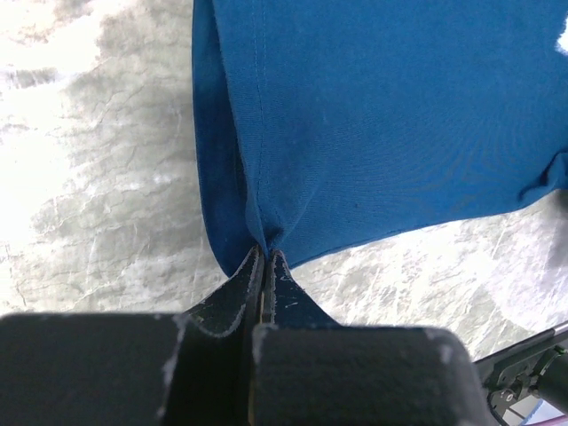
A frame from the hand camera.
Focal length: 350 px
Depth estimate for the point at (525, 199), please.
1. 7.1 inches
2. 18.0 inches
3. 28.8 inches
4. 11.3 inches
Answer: 4
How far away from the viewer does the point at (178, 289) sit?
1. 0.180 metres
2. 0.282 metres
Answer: 1
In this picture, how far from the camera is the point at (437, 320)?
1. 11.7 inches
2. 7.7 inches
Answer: 1
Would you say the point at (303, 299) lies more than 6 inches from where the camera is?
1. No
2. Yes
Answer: 1
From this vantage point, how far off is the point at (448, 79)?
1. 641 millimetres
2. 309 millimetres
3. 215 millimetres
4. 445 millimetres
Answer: 3
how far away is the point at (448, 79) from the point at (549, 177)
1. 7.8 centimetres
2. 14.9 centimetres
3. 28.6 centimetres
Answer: 2
